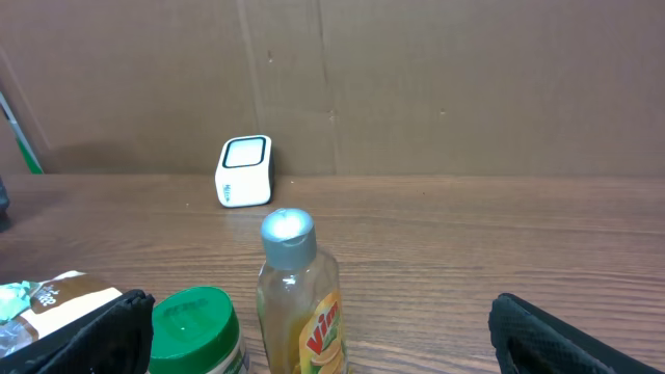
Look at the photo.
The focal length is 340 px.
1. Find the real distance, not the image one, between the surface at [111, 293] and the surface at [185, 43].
roughly 18.4 in
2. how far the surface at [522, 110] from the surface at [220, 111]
roughly 21.3 in
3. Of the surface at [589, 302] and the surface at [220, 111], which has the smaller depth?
the surface at [589, 302]
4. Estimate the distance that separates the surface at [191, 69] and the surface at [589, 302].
roughly 27.3 in
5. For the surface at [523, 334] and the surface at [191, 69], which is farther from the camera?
the surface at [191, 69]
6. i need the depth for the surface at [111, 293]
roughly 14.1 in
